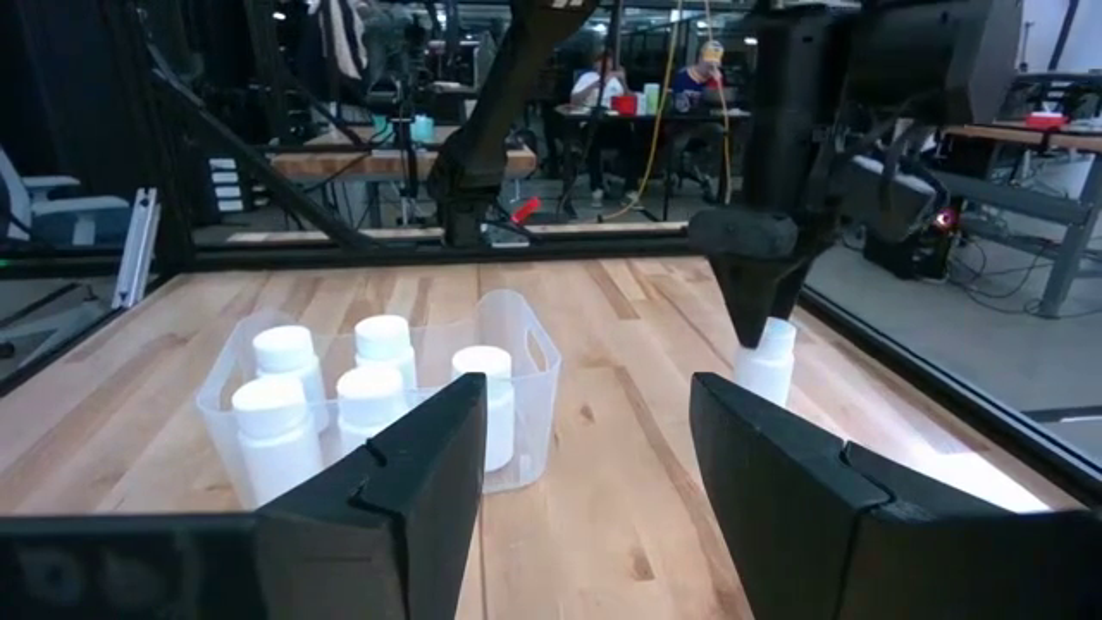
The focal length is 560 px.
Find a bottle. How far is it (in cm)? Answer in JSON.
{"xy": [278, 436], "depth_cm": 28.3}
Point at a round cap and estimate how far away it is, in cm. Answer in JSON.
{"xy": [281, 343], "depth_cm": 29.4}
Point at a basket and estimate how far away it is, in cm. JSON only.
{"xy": [503, 326], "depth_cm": 43.2}
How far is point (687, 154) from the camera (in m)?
4.854
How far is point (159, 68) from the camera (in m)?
0.620
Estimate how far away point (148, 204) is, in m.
0.652
